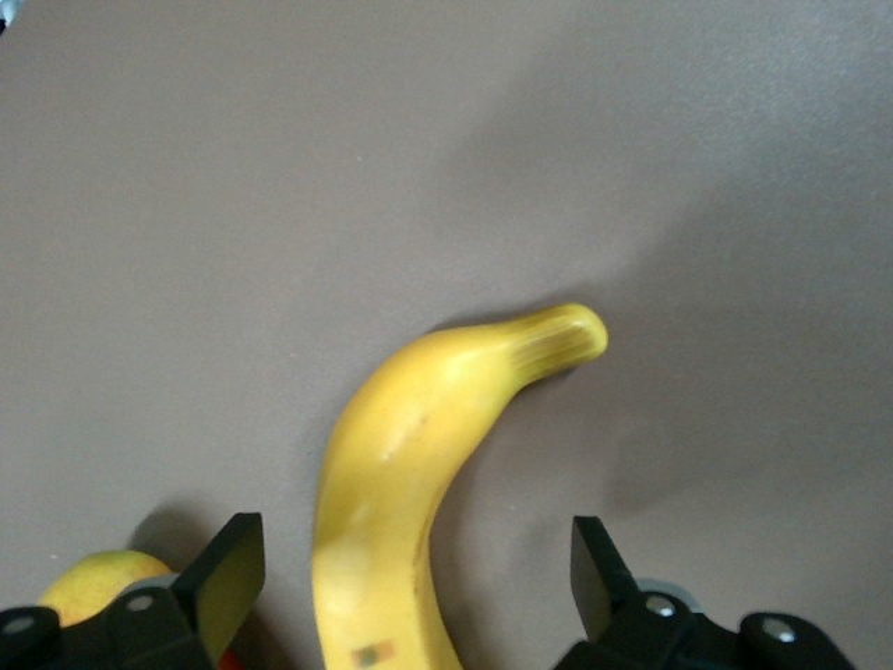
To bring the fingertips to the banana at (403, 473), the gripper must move 0.2 cm left, 2.8 cm up and 1.5 cm back.
